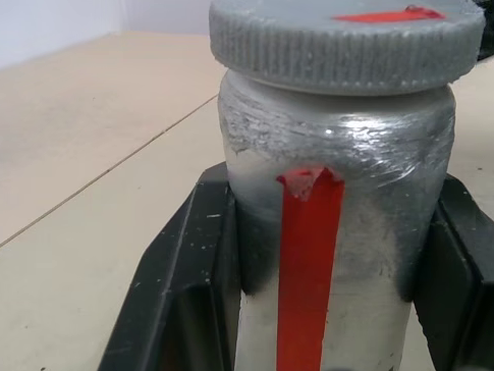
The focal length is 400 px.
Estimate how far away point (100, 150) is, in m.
0.344
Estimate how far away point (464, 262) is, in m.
0.062
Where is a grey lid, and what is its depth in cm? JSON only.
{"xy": [346, 32], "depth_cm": 5.3}
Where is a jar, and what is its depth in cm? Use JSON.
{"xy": [336, 207], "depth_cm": 6.2}
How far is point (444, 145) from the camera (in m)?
0.065
